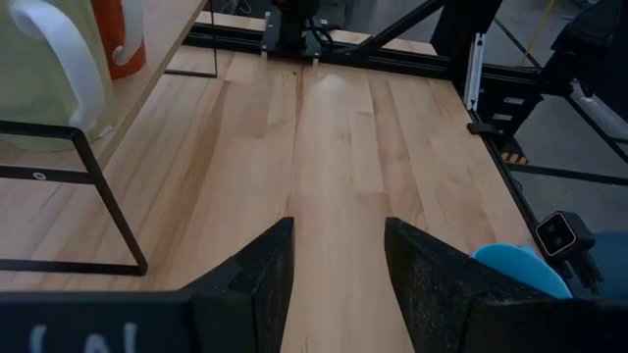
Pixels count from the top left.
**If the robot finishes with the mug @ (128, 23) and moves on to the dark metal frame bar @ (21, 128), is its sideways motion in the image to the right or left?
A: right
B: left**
B

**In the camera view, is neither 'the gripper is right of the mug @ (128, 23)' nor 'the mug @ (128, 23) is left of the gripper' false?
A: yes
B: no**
A

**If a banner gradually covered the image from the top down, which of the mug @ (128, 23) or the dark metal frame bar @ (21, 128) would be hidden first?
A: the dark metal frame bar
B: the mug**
B

